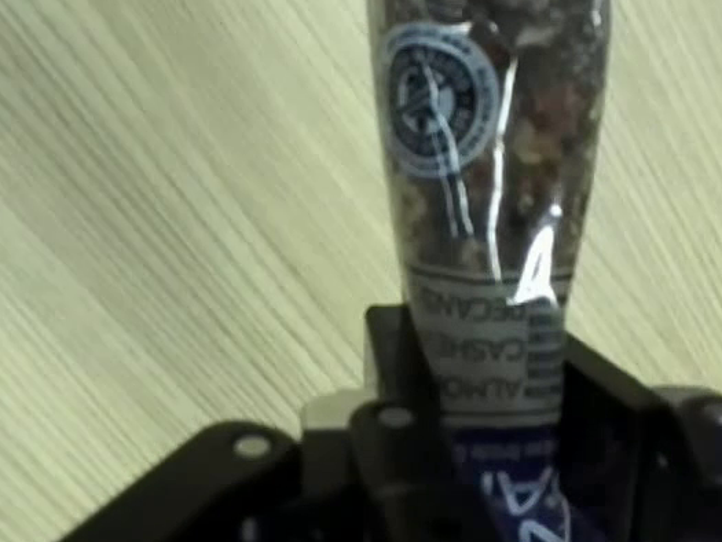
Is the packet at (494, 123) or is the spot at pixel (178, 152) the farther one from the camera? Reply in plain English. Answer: It's the spot at pixel (178, 152).
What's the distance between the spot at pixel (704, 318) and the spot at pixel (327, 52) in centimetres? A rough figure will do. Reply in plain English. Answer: It comes to 17 centimeters.
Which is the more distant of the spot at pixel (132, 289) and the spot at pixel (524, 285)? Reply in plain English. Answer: It's the spot at pixel (132, 289).
